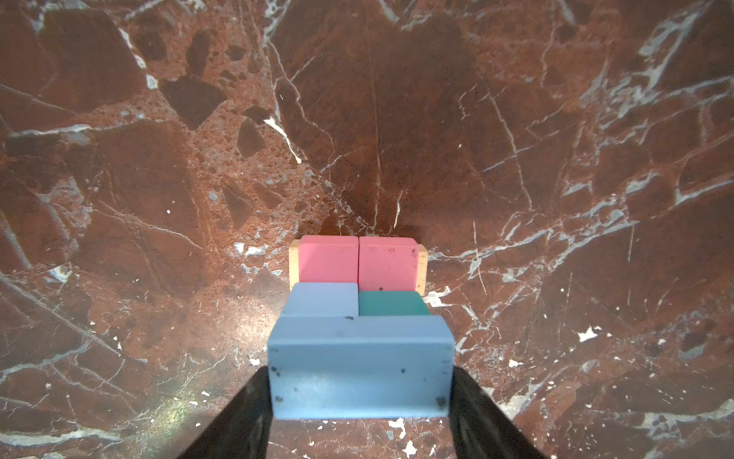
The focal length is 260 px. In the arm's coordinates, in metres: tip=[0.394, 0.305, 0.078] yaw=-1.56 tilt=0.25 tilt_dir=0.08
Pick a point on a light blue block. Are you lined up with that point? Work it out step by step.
Light blue block: pixel (365, 367)
Spot straight below the gripper: (354, 379)
Offset right in the image ≈ 0.004 m
Offset up in the image ≈ 0.011 m
Image right, in the arm's axes = (cos(yaw), sin(yaw)) = (cos(-1.56), sin(-1.56)) = (0.011, -1.000)
Image up, in the arm's axes = (-sin(yaw), cos(yaw)) = (1.000, 0.011)
Move = offset right × image right + offset up × image up = 0.004 × (0.011, -1.000) + 0.011 × (1.000, 0.011) = (0.011, -0.004) m
Target = tip + move = (0.394, 0.305) + (0.011, -0.004) = (0.405, 0.301) m
Distance to move = √(0.011² + (-0.004)²) = 0.012 m
Lined up (within 0.02 m)? 0.012 < 0.02, so yes
